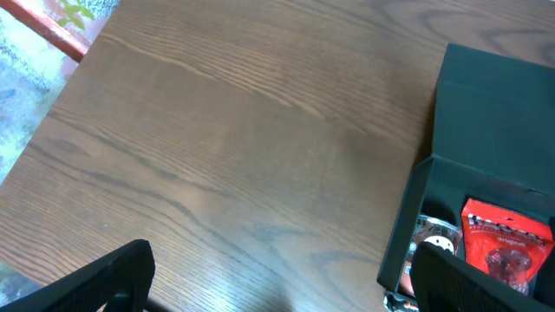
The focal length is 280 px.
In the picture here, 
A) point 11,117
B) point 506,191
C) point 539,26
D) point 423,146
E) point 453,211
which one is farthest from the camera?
point 11,117

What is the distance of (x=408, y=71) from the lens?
486 mm

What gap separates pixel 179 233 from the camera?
463 millimetres

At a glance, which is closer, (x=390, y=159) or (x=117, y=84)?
(x=390, y=159)

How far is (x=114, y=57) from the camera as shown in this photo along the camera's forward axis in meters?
0.571

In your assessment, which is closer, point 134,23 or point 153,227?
point 153,227

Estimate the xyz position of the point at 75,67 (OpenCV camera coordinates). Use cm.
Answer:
(-44.1, -19.4, 60.5)

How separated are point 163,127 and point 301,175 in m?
0.268

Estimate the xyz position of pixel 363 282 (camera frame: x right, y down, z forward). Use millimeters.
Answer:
(124, 186, 411)

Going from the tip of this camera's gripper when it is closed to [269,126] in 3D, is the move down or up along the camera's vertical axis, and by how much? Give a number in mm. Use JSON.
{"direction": "up", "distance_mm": 87}

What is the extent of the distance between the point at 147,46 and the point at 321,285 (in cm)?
55.2

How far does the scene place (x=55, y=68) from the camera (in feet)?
1.868

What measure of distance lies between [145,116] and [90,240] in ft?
0.774

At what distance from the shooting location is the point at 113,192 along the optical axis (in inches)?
19.51

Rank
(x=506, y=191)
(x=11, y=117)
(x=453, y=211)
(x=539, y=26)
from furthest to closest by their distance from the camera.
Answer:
1. (x=11, y=117)
2. (x=539, y=26)
3. (x=453, y=211)
4. (x=506, y=191)

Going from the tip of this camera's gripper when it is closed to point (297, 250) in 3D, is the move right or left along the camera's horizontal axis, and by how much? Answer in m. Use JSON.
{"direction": "right", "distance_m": 0.030}

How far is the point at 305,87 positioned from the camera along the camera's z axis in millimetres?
502

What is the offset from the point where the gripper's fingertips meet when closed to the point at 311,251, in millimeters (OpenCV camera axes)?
(51, 112, 336)

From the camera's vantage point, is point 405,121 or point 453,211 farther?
point 405,121

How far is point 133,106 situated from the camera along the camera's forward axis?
0.536 metres

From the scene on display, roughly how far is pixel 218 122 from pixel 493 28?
20.21 inches

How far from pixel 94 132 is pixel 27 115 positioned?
159 mm

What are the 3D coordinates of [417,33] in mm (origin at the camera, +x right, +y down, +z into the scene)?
(250, -222, 503)

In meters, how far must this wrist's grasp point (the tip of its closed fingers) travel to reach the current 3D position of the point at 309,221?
0.357

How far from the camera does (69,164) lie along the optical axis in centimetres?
52.1

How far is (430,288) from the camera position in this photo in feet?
0.271

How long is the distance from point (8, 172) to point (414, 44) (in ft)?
2.647
